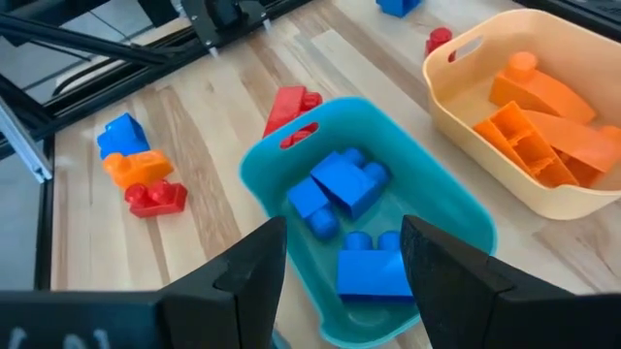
The camera is separated from the blue block at 121,140 by forty-four centimetres.
From the fingertips, the distance to the orange block at 143,168 comes to thirty-seven centimetres.
Measured against the claw, the blue block at 121,140 lies left.
